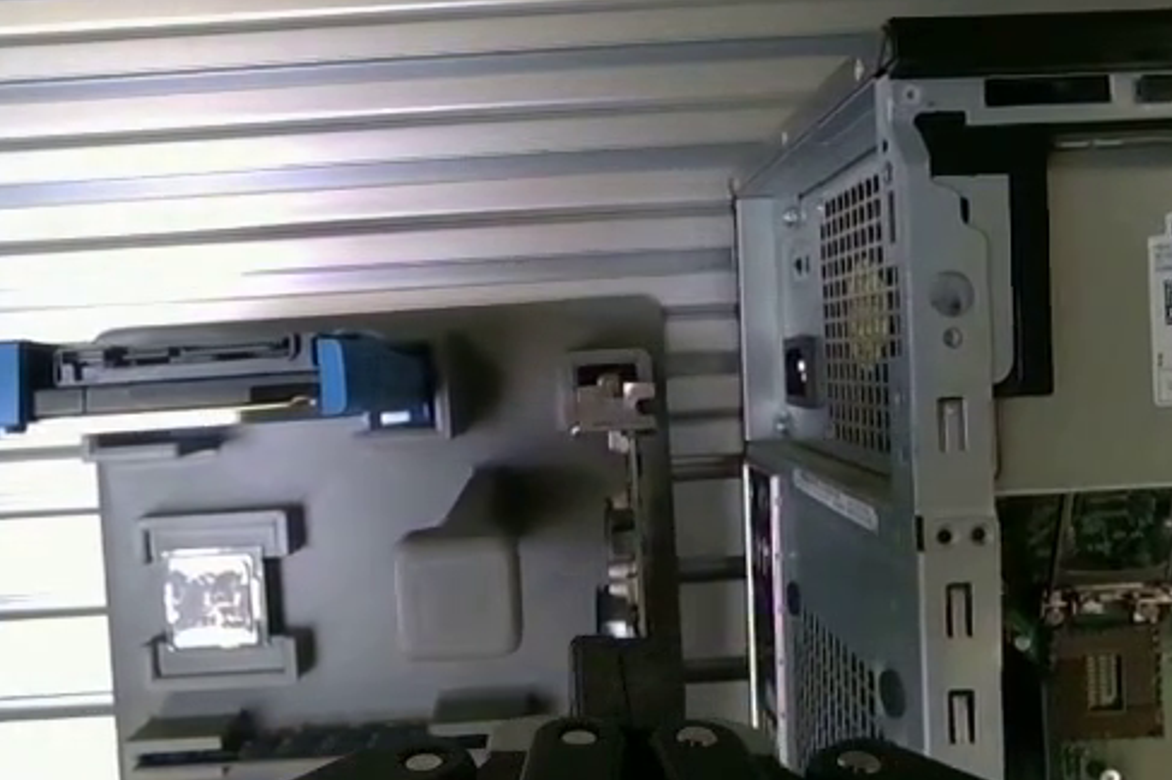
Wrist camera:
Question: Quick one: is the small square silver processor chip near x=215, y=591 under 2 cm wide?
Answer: No.

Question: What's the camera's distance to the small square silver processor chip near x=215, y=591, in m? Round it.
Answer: About 0.35 m from the camera.

